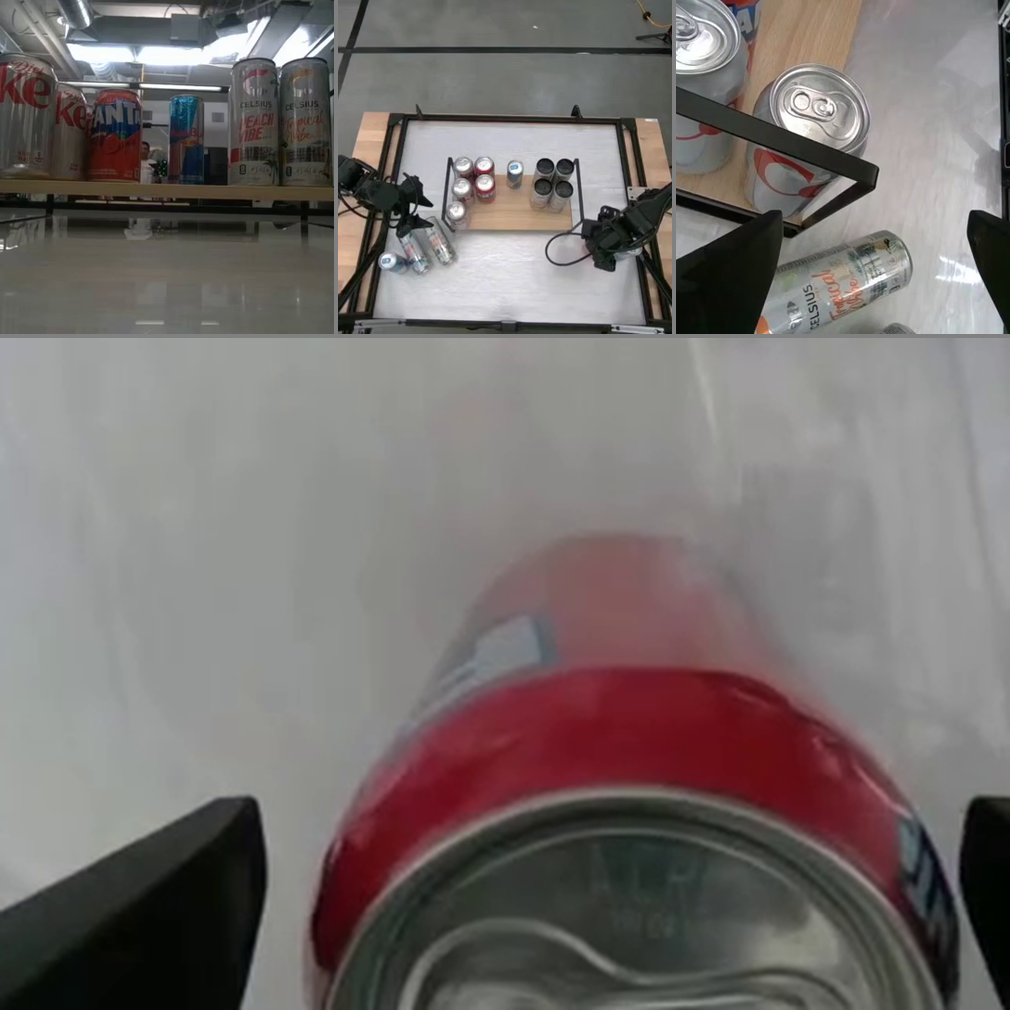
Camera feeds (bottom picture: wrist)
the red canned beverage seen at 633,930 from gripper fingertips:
23 millimetres
